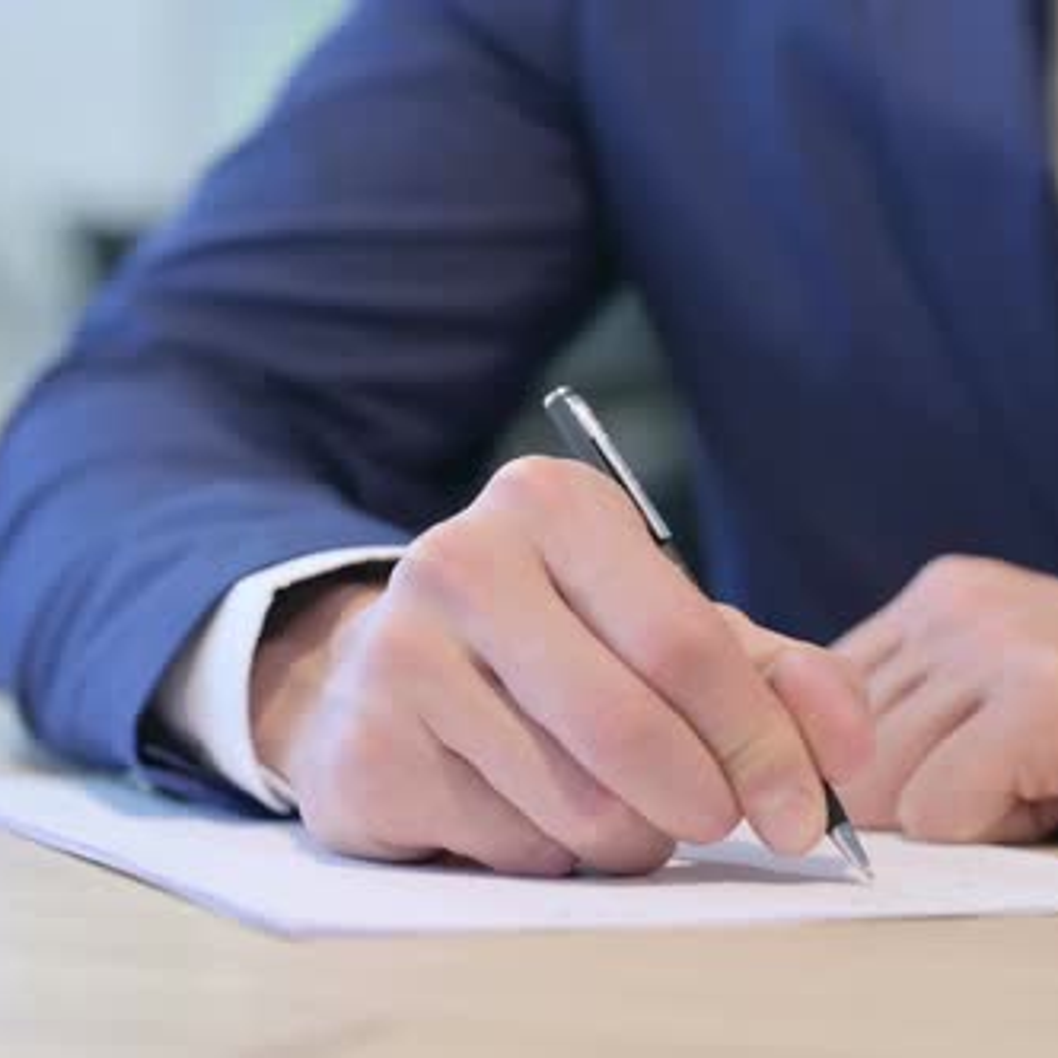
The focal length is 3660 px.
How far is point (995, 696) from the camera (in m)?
0.900
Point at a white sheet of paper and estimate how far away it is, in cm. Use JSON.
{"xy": [482, 900], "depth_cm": 77.8}
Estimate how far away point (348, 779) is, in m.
0.824
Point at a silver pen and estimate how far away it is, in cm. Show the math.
Pixel: (661, 533)
Edge pixels: (559, 387), (871, 877)
Apparent size = √((871 - 559)² + (877 - 387)²) = 581 px
Real size ≈ 13.2 cm
Depth = focal length × real size / apparent size = 3660 × 13.2 / 581 = 83.2 cm
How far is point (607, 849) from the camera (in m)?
0.804
